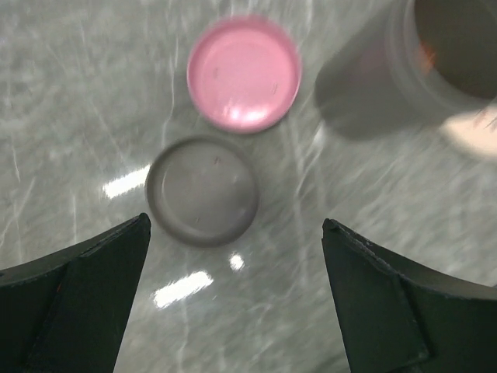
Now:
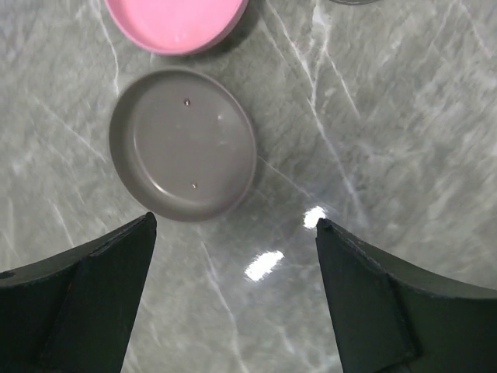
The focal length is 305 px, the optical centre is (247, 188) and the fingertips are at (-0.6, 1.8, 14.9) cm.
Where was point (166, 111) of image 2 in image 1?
[198, 159]
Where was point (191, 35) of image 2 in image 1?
[234, 118]
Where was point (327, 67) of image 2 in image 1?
[314, 170]
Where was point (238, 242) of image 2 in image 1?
[213, 271]
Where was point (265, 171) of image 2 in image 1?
[251, 225]
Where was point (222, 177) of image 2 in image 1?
[219, 219]
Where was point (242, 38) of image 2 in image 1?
[266, 132]
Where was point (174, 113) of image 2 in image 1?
[204, 164]
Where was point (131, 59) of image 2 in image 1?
[183, 112]
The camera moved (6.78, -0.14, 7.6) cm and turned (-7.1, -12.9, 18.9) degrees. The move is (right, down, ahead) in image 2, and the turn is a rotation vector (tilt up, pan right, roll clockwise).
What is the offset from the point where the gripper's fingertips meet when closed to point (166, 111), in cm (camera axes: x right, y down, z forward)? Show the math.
In image 1: (198, 159)
Lens distortion: small
Corrected for the turn = (198, 159) rotated by (7.1, 12.9, -18.9) degrees = (253, 128)
Parallax in x = 253 - 166 = 87 px
Pixels from centre = 253 - 247 = 6 px
Depth = (focal length * move right - pixels from centre * move ahead) / parallax = (305 * 6.78 - 6 * 7.6) / 87 = (2067.9 - 45.6) / 87 = 2022.3 / 87 = 23.2 cm
Right of the camera = (x - centre x) * depth / focal length = (166 - 247) * 23.2 / 305 = -6.2 cm
Down from the camera = (y - centre y) * depth / focal length = (111 - 188) * 23.2 / 305 = -5.9 cm
From the fingertips = (right, down, depth) - fingertips = (-6.2, -5.9, 23.2) - (-0.6, 1.8, 14.9) = (-5.6, -7.7, 8.3) cm
Is that point where the fingertips would close? no
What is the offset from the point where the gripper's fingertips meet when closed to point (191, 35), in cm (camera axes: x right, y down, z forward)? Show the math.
In image 1: (234, 118)
Lens distortion: small
Corrected for the turn = (234, 118) rotated by (7.1, 12.9, -18.9) degrees = (273, 74)
Parallax in x = 273 - 191 = 82 px
Pixels from centre = 273 - 247 = 26 px
Depth = (focal length * move right - pixels from centre * move ahead) / parallax = (305 * 6.78 - 26 * 7.6) / 82 = (2067.9 - 197.6) / 82 = 1870.3 / 82 = 22.8 cm
Right of the camera ~ -4.2 cm
Down from the camera ~ -11.6 cm
From the fingertips = (right, down, depth) - fingertips = (-4.2, -11.6, 22.8) - (-0.6, 1.8, 14.9) = (-3.6, -13.4, 7.9) cm
Is that point where the fingertips would close? no
